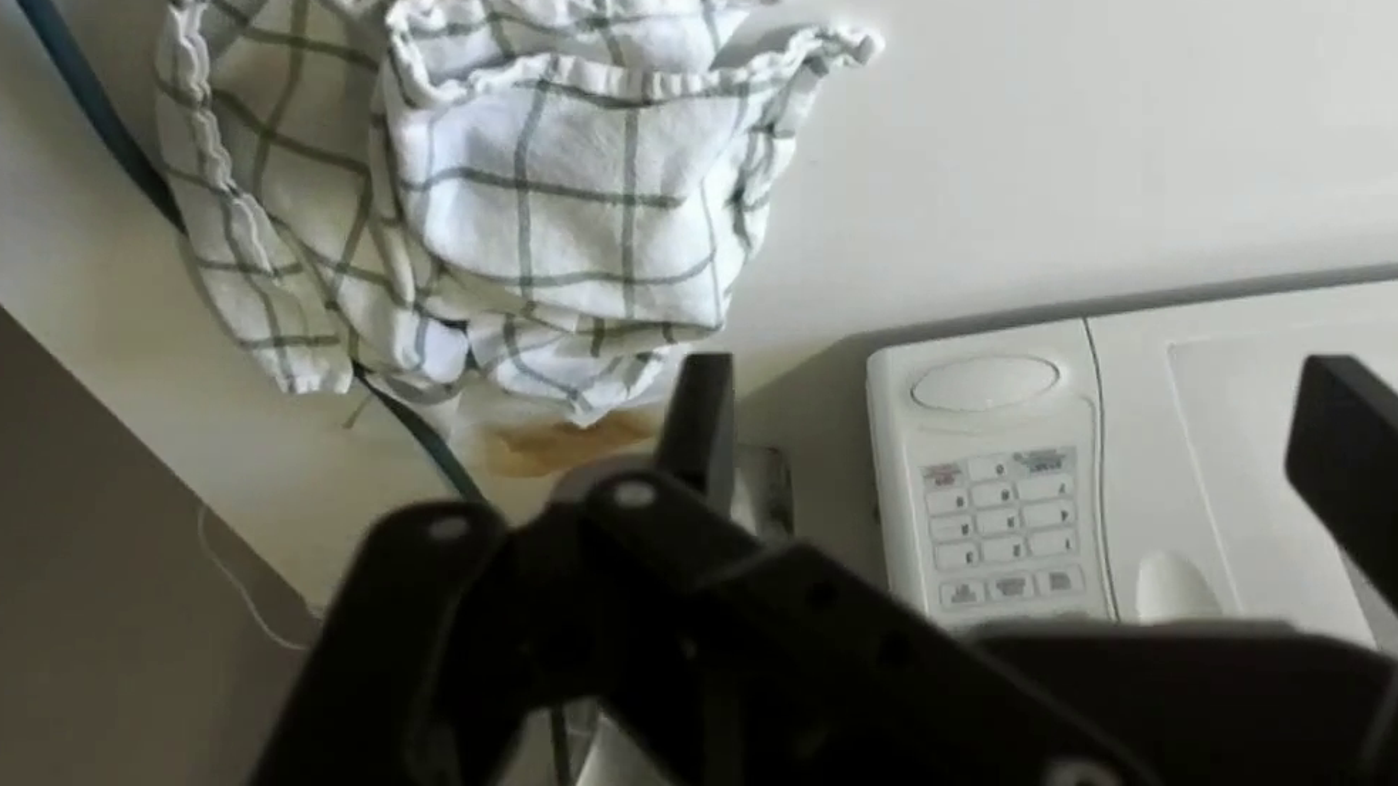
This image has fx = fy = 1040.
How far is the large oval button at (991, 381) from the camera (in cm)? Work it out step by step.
True size ≈ 6.6 cm
Endpoints: (910, 396), (1059, 370)
Size in the image = sqrt((1059 - 910)^2 + (396 - 370)^2) = 151 px
Depth = focal length * true size / size in the image = 1040 * 6.6 / 151 = 45.5 cm
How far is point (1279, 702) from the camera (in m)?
0.087
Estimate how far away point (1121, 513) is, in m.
0.418
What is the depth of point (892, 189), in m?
0.427
